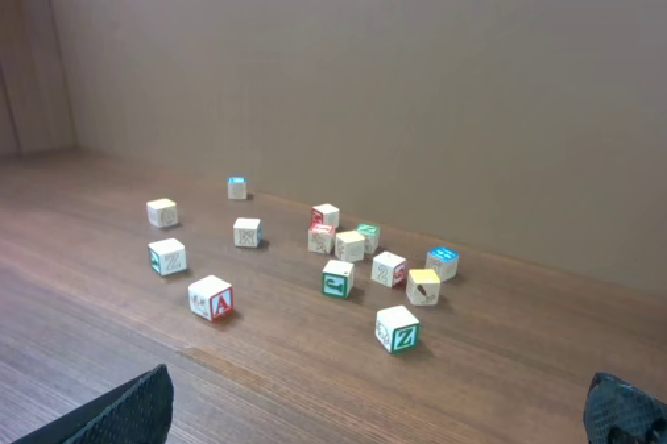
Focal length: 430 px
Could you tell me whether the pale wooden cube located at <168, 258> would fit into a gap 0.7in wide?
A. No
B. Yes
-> A. No
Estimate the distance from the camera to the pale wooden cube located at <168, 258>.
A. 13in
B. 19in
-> B. 19in
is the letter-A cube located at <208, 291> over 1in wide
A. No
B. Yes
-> B. Yes
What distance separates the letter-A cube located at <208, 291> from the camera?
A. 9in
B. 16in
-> B. 16in
